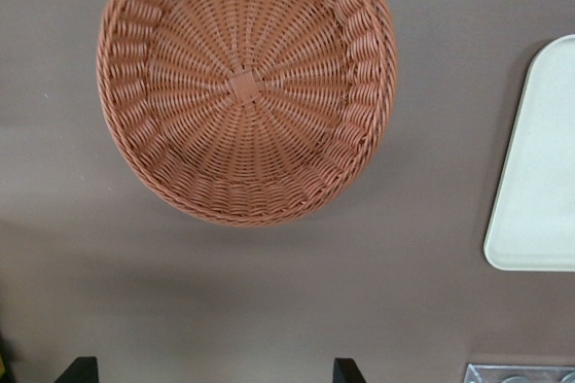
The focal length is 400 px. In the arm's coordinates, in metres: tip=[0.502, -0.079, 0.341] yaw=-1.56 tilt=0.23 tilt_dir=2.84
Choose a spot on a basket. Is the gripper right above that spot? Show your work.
Basket: at (246, 88)
Where the gripper would land: (255, 176)
Gap right in the image ≈ -0.011 m
Gap up in the image ≈ 0.097 m
Image right, in the arm's axes = (cos(yaw), sin(yaw)) = (cos(-1.56), sin(-1.56)) = (0.011, -1.000)
Image up, in the arm's axes = (-sin(yaw), cos(yaw)) = (1.000, 0.011)
Move = gap right × image right + gap up × image up = -0.011 × (0.011, -1.000) + 0.097 × (1.000, 0.011) = (0.097, 0.012) m
Goal = tip + move = (0.502, -0.079) + (0.097, 0.012) = (0.599, -0.067) m
Distance to move = √(0.097² + 0.012²) = 0.098 m
Lined up (within 0.02 m)? 0.098 ≥ 0.02, so no
